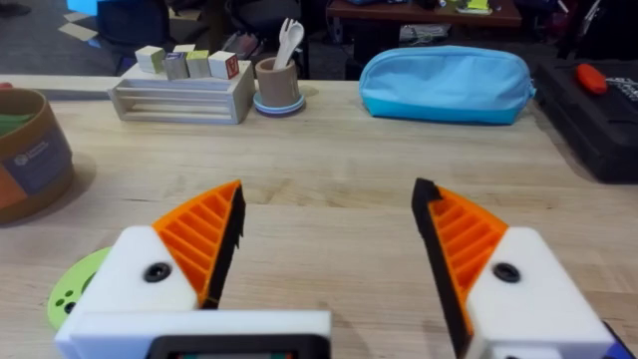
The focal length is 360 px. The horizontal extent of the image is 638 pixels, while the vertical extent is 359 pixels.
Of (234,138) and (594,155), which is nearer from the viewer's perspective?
(594,155)

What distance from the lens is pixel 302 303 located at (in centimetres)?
31.3

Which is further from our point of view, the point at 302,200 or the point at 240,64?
the point at 240,64

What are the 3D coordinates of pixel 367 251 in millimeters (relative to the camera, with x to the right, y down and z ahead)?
(43, 75, 354)

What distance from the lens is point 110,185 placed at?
433mm

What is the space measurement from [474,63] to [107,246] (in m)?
0.48

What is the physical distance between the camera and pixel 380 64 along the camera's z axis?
51.0cm

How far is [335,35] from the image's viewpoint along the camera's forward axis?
10.179 feet

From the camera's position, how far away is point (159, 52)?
1.807ft

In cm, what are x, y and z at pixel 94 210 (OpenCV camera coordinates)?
(-25.3, 4.1, 40.2)

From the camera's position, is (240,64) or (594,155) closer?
(594,155)

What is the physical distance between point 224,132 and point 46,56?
3568 mm

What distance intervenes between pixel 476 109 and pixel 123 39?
76.63 inches

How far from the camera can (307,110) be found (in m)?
0.56

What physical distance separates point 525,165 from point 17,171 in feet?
1.85

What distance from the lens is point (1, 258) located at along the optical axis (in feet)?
1.16

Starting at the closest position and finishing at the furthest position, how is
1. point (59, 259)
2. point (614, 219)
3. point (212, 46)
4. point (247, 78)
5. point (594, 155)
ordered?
1. point (59, 259)
2. point (614, 219)
3. point (594, 155)
4. point (247, 78)
5. point (212, 46)

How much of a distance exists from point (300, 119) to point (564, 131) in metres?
0.36

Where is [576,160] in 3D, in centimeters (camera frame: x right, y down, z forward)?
(31.9, -1.8, 45.8)

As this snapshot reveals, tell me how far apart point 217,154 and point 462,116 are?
340 millimetres

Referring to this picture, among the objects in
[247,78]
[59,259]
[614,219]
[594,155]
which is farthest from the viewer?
[247,78]

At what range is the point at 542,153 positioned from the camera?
0.47 m

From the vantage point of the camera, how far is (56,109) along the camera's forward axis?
57.5cm
